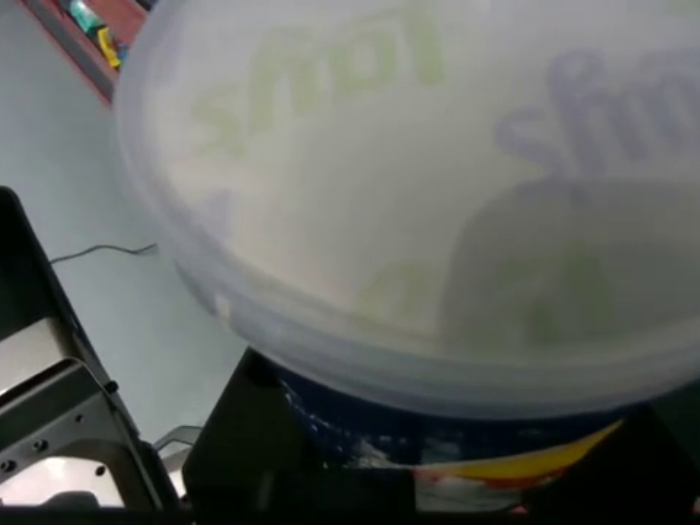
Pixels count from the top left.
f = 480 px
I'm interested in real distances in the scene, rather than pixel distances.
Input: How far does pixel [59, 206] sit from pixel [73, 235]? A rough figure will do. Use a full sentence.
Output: The 3D distance between pixel [73, 235] and pixel [59, 206] comes to 13 cm.
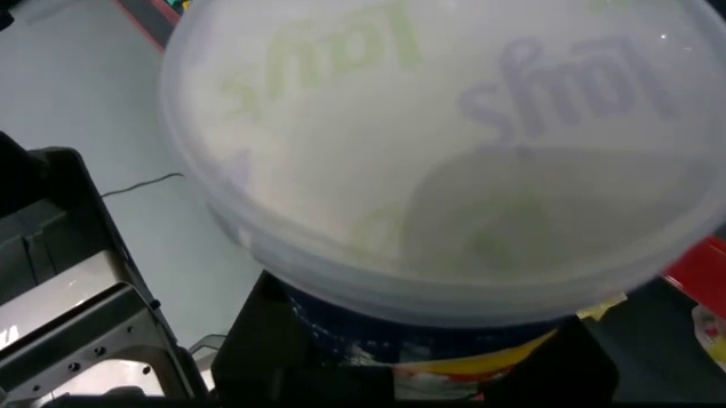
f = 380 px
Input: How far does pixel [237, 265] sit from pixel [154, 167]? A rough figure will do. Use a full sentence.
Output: The 3D distance between pixel [154, 167] and pixel [237, 265] comes to 55 cm.
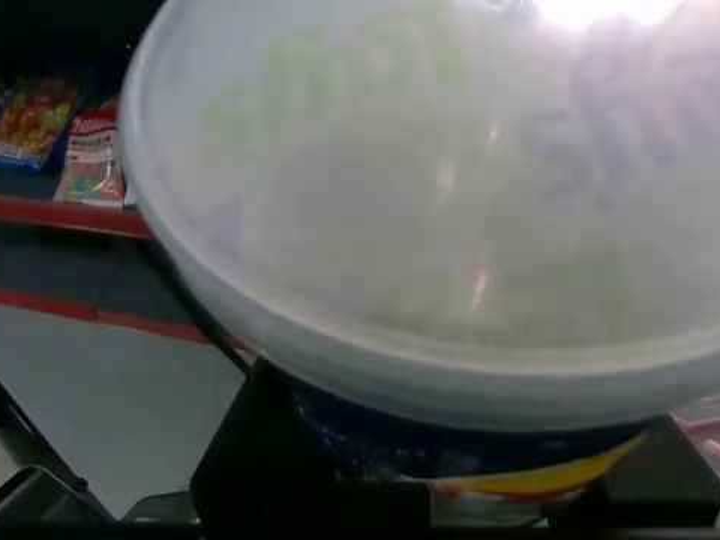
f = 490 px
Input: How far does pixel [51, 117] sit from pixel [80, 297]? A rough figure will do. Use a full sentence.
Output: The 3D distance between pixel [80, 297] and pixel [51, 117] comes to 52 cm.
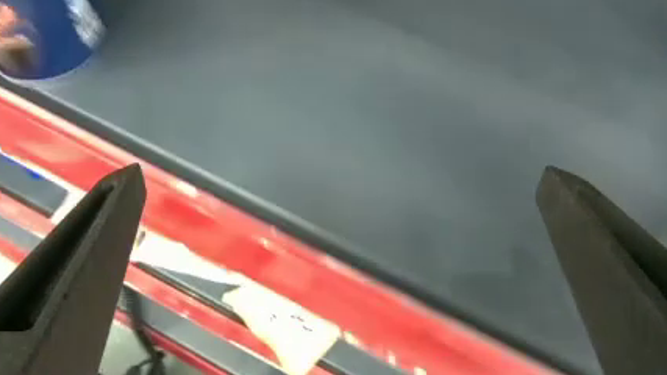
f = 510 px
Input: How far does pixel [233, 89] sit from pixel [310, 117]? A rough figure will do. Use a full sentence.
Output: The 3D distance between pixel [310, 117] and pixel [233, 89] comes to 4 cm.
